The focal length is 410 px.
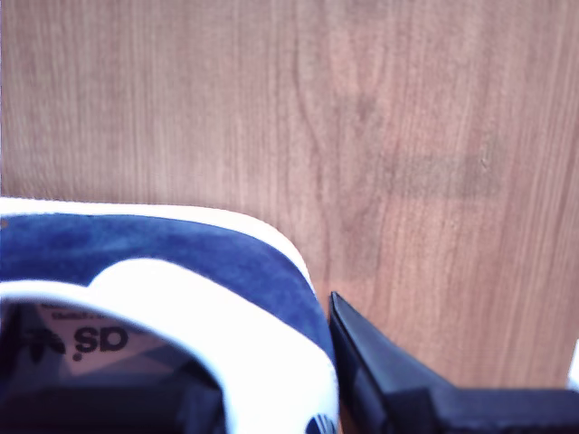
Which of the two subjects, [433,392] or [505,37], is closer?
[433,392]

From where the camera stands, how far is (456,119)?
14.3 cm

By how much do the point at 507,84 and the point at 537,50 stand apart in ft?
0.05

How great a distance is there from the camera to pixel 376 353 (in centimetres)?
9.1

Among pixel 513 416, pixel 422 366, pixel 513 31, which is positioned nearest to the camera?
pixel 513 416

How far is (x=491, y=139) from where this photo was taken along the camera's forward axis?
145 mm

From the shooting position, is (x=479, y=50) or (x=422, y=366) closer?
(x=422, y=366)

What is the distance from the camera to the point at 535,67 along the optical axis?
13.9 centimetres

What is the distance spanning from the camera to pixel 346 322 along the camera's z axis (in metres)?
0.11

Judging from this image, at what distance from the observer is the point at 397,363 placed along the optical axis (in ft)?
0.29

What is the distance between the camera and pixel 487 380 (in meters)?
0.17

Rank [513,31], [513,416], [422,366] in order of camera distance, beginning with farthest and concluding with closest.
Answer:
[513,31] → [422,366] → [513,416]

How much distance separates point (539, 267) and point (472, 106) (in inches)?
2.60

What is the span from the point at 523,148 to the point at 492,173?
13 mm

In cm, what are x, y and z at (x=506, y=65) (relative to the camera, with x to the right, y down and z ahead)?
(7.1, -5.1, 13.9)

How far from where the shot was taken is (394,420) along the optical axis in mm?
70

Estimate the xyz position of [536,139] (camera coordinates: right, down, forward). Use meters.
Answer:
(0.084, -0.027, 0.145)

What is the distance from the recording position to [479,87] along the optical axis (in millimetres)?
141

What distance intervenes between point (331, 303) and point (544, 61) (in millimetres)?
108

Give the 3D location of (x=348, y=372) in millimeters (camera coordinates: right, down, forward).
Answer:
(13, 37, 99)

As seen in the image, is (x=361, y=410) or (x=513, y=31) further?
(x=513, y=31)

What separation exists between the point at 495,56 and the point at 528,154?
1.41 inches
